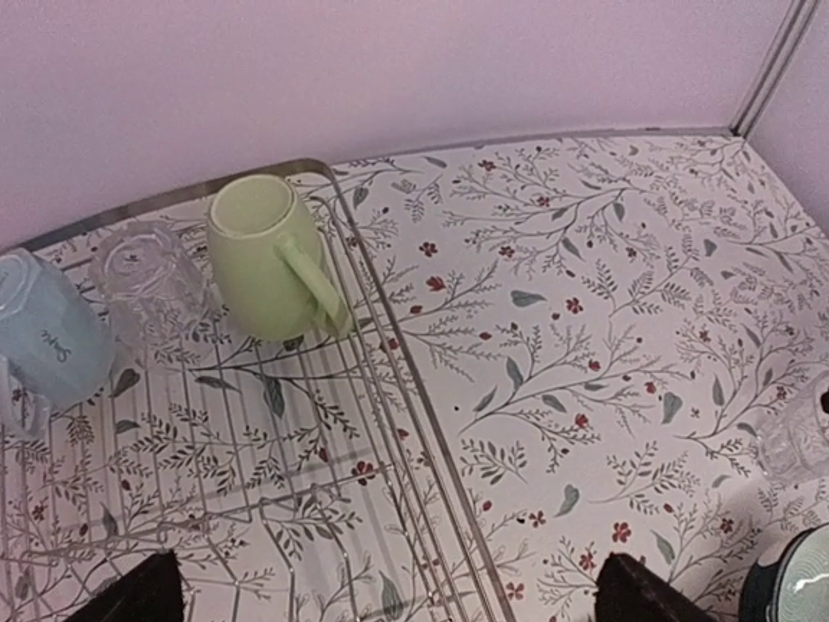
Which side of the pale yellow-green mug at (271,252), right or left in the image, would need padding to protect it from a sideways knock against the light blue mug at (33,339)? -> Left.
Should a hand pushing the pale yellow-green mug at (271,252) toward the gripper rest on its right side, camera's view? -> No.
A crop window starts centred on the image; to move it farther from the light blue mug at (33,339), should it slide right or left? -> Right.
